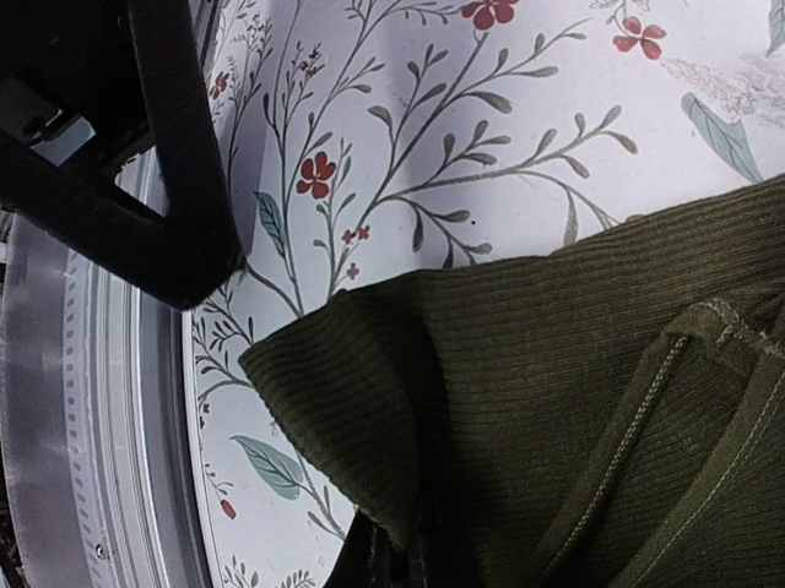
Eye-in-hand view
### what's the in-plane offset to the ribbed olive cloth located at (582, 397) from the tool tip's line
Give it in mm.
Right 36 mm, up 35 mm.

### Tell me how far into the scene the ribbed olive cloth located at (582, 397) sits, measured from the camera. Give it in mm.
77 mm.

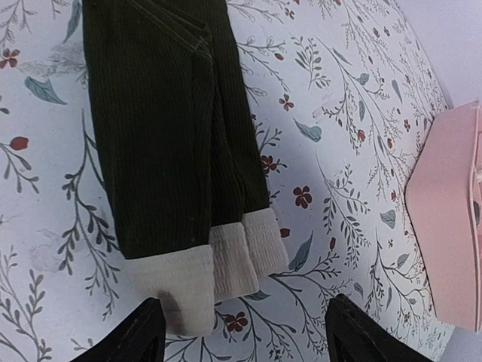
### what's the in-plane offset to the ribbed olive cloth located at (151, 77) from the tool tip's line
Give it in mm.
Left 46 mm, up 84 mm.

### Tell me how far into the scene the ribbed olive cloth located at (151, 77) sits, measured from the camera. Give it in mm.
115 mm.

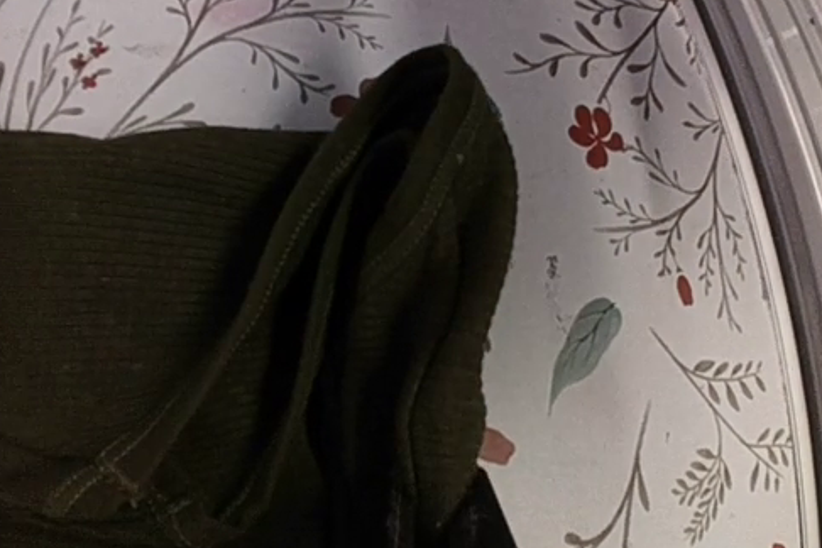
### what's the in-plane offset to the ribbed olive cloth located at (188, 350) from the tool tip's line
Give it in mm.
Left 39 mm, up 29 mm.

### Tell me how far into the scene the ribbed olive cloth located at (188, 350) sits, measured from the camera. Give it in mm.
84 mm.

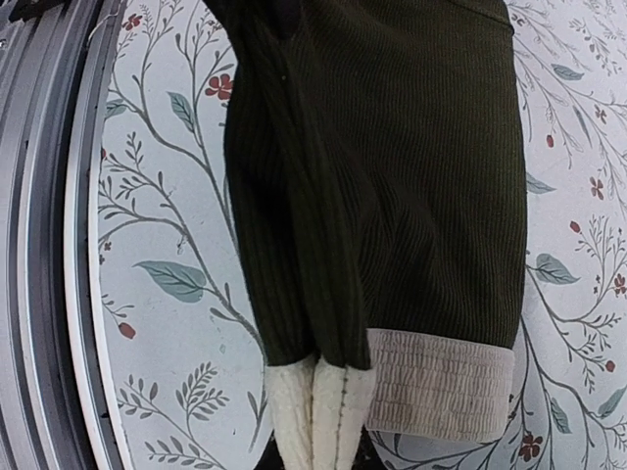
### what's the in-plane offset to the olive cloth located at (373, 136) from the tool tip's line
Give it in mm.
Right 23 mm, up 67 mm.

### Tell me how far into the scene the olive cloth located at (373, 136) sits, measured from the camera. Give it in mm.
129 mm.

